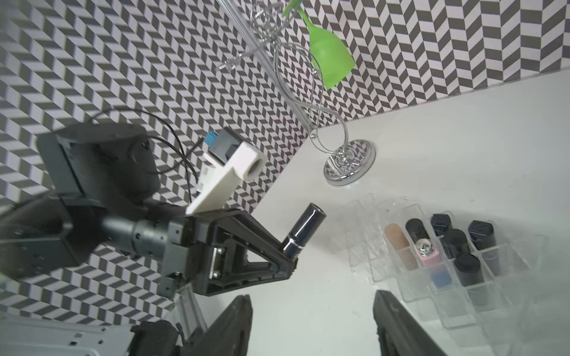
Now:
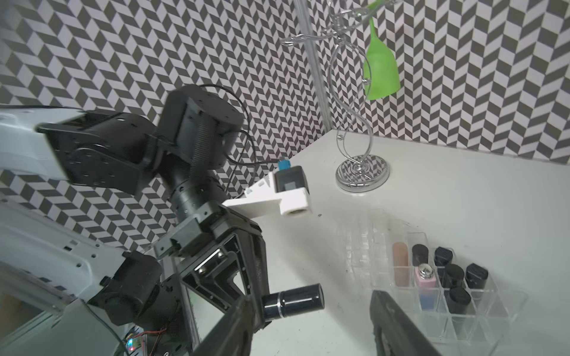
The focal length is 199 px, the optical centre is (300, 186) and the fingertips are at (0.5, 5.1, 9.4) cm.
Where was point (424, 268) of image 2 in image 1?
[423, 244]
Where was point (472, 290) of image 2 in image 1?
[482, 251]
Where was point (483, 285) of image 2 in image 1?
[493, 241]
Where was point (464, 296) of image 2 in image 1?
[472, 263]
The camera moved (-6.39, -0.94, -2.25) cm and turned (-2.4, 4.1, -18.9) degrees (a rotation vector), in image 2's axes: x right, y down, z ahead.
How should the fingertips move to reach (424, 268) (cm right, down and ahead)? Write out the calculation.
Match in image 1: (423, 244)
Lens distortion: small
Without the rotation = (423, 244) rotated by (2.4, -4.1, 18.9) degrees = (380, 266)
Shift in x = 380 - 424 = -44 px
Pixels from centre = 380 - 300 = 80 px
Depth = (focal length * move right - pixels from centre * move ahead) / shift = (199 * (-6.39) - 80 * (-2.25)) / (-44) = (-1271.61 - (-180)) / (-44) = -1091.61 / (-44) = 24.8 cm
Right of the camera: about 15.4 cm
Down from the camera: about 9.5 cm
Offset = (right, down, depth) - fingertips = (15.4, 9.5, 24.8) - (0.5, 5.1, 9.4) = (14.9, 4.4, 15.4) cm
Would the fingertips close on that exact spot? no
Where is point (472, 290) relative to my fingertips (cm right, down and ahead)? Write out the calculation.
Match in image 1: (482, 251)
Lens distortion: small
Without the rotation = (482, 251) rotated by (2.4, -4.1, 18.9) degrees = (428, 288)
Shift in x = 428 - 472 = -44 px
Pixels from centre = 428 - 300 = 128 px
Depth = (focal length * move right - pixels from centre * move ahead) / shift = (199 * (-6.39) - 128 * (-2.25)) / (-44) = (-1271.61 - (-288)) / (-44) = -983.61 / (-44) = 22.4 cm
Right of the camera: about 19.4 cm
Down from the camera: about 10.9 cm
Offset = (right, down, depth) - fingertips = (19.4, 10.9, 22.4) - (0.5, 5.1, 9.4) = (18.9, 5.8, 13.0) cm
Would the fingertips close on that exact spot? no
